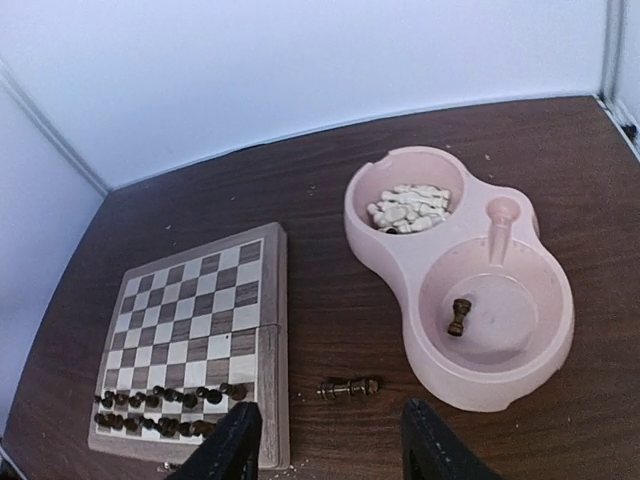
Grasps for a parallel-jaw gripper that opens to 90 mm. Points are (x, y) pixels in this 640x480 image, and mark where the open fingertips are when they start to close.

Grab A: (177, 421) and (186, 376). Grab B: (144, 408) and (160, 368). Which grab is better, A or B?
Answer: A

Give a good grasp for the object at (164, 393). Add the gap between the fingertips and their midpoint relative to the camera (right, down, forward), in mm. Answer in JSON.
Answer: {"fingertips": [[168, 412], [177, 382]], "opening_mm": 36, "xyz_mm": [-164, 173, 313]}

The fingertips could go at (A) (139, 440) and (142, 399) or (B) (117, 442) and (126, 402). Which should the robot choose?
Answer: B

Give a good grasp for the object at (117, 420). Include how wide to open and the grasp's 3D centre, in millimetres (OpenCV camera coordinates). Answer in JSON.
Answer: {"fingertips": [[114, 438], [118, 404]], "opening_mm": 45, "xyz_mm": [-251, 222, 314]}

